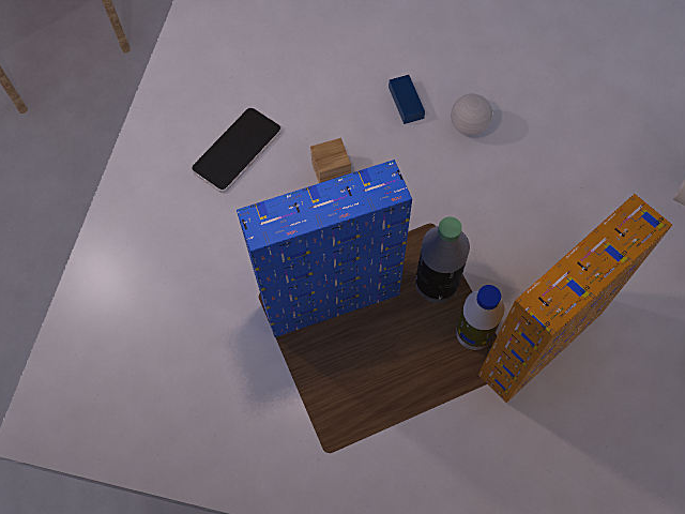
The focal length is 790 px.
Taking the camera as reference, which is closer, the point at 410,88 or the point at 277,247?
the point at 277,247

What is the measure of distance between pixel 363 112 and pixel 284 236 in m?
0.491

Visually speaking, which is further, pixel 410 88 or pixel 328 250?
pixel 410 88

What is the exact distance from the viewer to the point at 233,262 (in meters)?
1.214

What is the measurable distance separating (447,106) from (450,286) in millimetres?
357

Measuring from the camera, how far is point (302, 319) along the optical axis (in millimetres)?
1137

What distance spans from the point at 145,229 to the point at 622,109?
80.6cm

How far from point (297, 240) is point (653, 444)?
581mm

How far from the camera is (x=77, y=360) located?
1.152 metres

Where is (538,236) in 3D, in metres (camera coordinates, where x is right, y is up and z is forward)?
(0.303, 0.032, 1.226)

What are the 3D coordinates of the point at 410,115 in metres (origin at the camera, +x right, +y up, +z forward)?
(0.111, 0.232, 1.297)

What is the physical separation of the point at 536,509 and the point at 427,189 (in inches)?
19.88

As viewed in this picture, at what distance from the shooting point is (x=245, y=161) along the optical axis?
1281 mm

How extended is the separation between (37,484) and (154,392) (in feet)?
3.461

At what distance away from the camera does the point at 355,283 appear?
108.5 centimetres

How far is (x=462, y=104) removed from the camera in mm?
1256

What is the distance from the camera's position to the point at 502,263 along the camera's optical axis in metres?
1.207

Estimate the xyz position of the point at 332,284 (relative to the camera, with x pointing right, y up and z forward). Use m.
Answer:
(-0.014, -0.037, 1.059)

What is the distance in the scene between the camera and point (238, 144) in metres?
1.295

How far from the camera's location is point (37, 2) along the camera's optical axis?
104.11 inches
